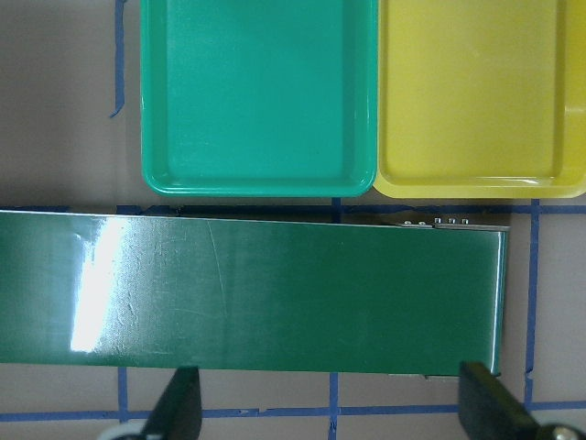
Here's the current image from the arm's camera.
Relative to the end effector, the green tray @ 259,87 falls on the left.
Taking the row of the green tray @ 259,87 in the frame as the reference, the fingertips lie below it.
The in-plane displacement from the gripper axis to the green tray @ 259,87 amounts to 5 cm to the left and 17 cm up.
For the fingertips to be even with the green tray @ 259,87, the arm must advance 33 cm.
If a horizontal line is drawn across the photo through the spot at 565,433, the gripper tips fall above it.
